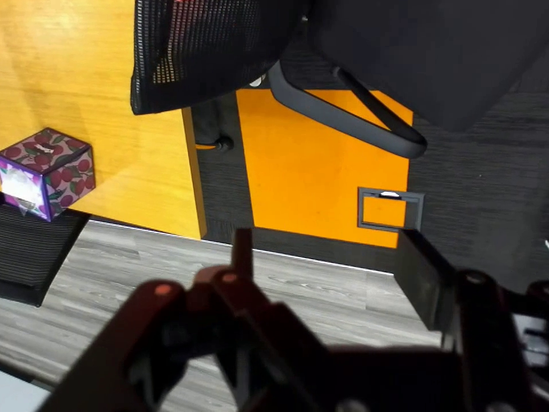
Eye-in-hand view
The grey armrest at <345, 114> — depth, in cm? 75.4 centimeters
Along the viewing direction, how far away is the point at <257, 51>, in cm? 63.0 centimeters
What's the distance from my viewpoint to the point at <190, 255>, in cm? 203.2 centimeters
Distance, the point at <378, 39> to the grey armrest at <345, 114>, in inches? 5.6 inches
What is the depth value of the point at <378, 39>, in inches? 29.6 inches
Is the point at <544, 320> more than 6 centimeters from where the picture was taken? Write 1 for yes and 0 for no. 1
